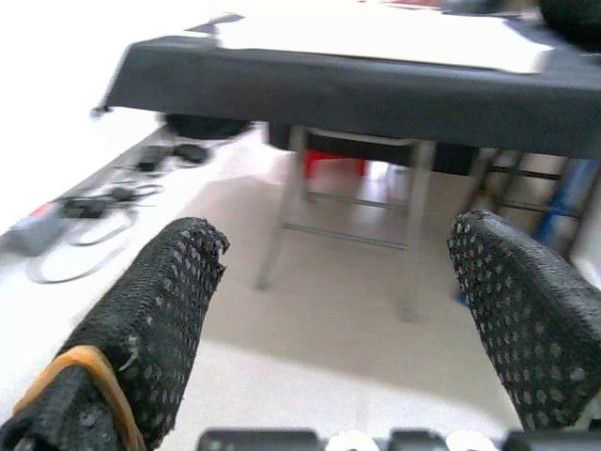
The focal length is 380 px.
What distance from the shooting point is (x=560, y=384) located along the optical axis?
0.204 feet

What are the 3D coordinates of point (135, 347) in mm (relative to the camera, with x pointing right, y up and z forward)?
(-28, -21, 63)

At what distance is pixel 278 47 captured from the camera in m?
0.69

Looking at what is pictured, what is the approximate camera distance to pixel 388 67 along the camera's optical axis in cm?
61.4

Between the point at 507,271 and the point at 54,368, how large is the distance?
84 millimetres

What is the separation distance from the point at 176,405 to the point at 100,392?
15 millimetres

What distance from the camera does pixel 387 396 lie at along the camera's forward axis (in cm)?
82.6

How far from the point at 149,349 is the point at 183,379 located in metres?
0.01

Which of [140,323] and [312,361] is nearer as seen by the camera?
[140,323]

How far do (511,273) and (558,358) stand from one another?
0.69 inches

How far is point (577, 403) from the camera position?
0.196ft

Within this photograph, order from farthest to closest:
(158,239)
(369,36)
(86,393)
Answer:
(369,36) → (158,239) → (86,393)

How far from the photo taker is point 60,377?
6.0 centimetres

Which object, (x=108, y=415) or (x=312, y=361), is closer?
(x=108, y=415)

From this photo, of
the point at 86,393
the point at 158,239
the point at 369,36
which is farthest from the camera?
the point at 369,36

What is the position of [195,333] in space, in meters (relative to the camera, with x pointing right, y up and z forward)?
(-0.022, -0.024, 0.079)

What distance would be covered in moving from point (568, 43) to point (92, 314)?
1044 mm

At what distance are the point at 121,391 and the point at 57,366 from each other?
11 mm

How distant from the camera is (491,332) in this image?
0.266 feet

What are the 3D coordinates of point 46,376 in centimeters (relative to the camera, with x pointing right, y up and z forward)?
(-4.1, -2.5, 6.1)

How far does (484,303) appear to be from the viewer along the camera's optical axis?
8.4 cm

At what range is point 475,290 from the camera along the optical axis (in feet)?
0.29

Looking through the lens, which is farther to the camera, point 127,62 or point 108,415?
point 127,62
